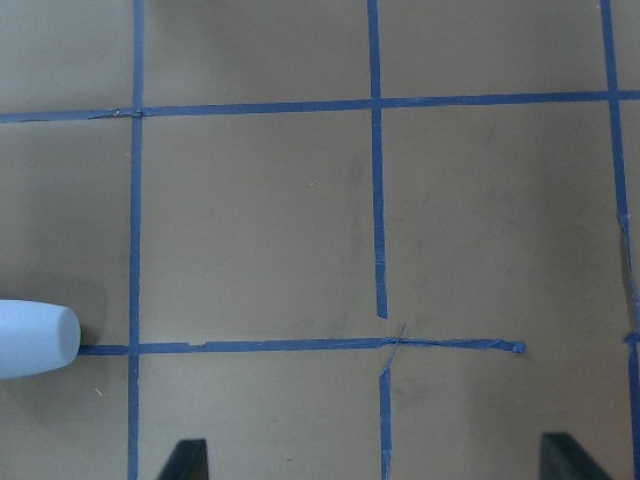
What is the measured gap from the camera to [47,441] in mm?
522

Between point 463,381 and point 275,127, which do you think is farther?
point 275,127

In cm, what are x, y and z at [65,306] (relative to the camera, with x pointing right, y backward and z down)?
(-25.3, -53.5, 6.6)

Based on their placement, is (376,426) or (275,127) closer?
(376,426)

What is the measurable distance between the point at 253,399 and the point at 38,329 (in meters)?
0.20

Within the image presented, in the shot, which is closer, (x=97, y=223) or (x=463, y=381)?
(x=463, y=381)

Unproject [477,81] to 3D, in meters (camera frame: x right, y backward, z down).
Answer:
(0.158, -0.539, -0.159)

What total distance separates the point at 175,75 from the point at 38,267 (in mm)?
237

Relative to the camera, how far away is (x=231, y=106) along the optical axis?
1.801 ft

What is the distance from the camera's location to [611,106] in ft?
1.74

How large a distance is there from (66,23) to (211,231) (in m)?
0.27

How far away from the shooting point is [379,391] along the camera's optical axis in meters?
0.51

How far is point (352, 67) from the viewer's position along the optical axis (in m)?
0.55

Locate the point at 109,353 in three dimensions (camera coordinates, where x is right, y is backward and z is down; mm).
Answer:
(-207, -528, 112)

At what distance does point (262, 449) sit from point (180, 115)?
0.34 metres

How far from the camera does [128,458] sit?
0.52 meters

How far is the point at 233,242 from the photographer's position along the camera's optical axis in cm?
53.4

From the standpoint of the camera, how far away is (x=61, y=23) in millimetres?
566

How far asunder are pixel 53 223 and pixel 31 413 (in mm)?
189

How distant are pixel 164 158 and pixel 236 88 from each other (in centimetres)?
10.2

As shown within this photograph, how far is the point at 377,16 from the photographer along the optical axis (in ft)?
1.81
